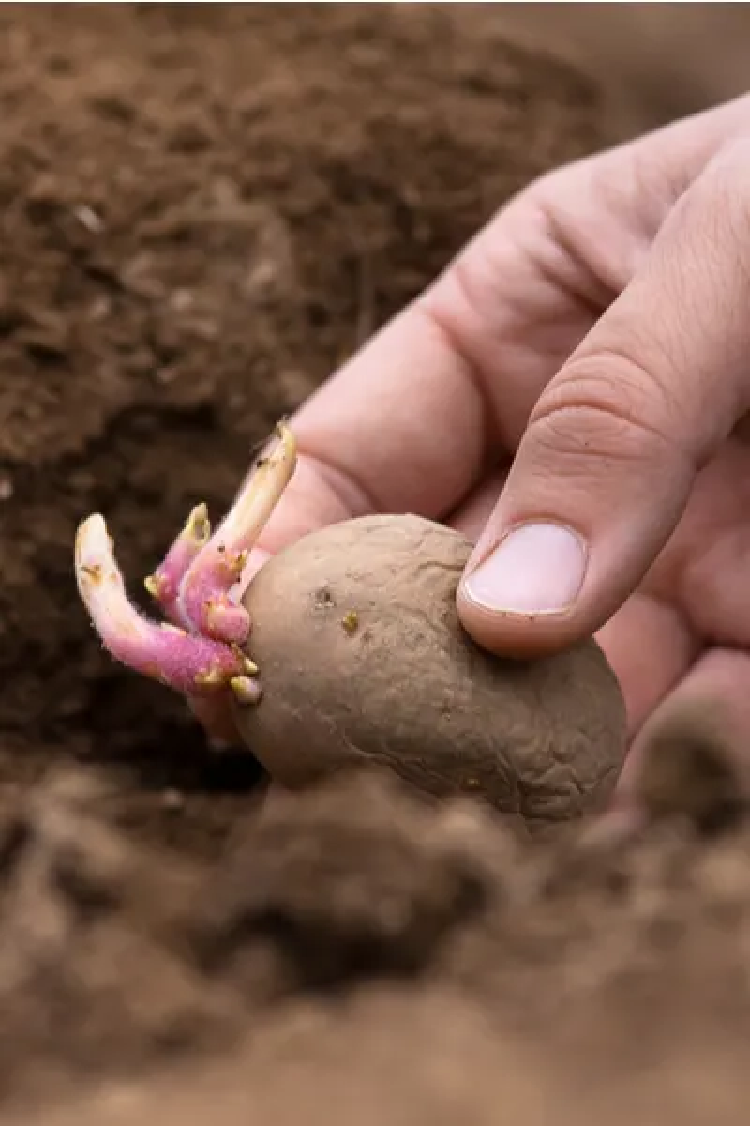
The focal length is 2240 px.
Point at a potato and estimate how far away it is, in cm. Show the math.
Location: (417, 678)
Edge pixels: (248, 595), (615, 776)
Size in pixels = sqrt((615 - 248)**2 + (776 - 595)**2) = 409 px
Actual size ~ 5.5 cm
Distance from the camera = focal length * actual size / size in pixels = 2240 * 5.5 / 409 = 30.1 cm
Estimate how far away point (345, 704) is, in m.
0.30
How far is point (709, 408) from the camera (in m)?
0.31
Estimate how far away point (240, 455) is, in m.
0.42
